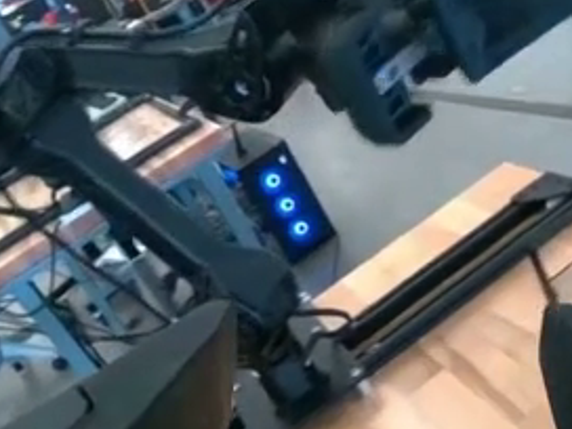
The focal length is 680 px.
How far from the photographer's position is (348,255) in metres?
2.719

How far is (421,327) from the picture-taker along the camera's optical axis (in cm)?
68.8

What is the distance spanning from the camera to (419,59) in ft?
1.111

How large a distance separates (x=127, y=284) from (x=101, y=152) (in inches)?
95.10

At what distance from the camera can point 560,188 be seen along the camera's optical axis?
738 mm

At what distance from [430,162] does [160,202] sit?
2.558 metres

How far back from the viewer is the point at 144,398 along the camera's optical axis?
0.072m

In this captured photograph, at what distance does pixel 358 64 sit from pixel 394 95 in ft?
0.089

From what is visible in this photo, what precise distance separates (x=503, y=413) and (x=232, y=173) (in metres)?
2.180

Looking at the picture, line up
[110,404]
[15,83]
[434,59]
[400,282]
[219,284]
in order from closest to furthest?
[110,404] < [434,59] < [15,83] < [219,284] < [400,282]

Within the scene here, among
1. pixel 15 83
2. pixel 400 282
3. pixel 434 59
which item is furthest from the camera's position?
pixel 400 282

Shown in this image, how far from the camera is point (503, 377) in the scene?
583 mm

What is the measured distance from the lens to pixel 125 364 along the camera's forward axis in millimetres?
82

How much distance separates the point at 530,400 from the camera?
0.546m

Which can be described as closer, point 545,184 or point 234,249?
point 234,249

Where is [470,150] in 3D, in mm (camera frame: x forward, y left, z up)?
(2978, -819, 285)

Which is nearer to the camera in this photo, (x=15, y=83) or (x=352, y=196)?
(x=15, y=83)

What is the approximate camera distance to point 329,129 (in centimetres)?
402.9

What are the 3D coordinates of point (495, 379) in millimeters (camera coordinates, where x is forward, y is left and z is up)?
(587, -184, -145)

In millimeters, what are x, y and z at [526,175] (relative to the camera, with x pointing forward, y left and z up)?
(835, -302, 49)

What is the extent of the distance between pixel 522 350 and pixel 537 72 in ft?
10.078

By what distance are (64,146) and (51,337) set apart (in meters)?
1.416

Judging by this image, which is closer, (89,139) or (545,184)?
(89,139)
